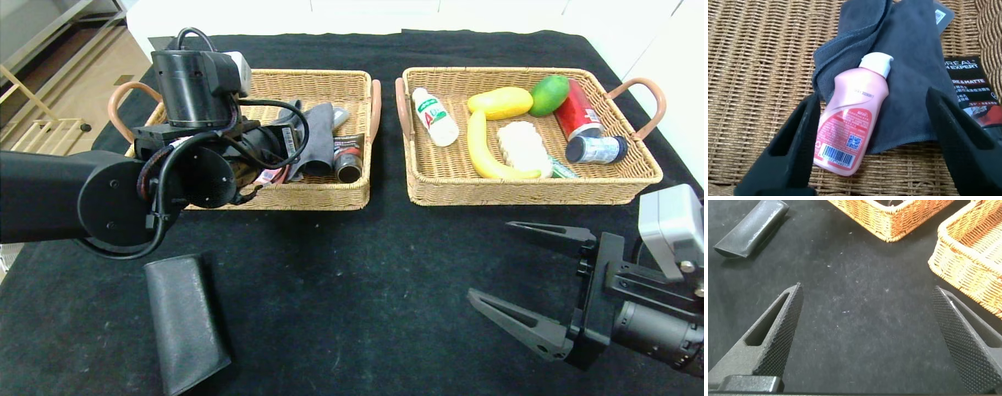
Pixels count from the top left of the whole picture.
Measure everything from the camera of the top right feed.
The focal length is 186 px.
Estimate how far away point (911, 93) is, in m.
0.177
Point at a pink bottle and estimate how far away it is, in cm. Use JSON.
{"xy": [852, 129], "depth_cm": 15.9}
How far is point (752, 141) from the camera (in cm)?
19.3
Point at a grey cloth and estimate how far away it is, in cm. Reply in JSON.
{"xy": [908, 86], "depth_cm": 17.9}
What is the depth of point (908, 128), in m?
0.167
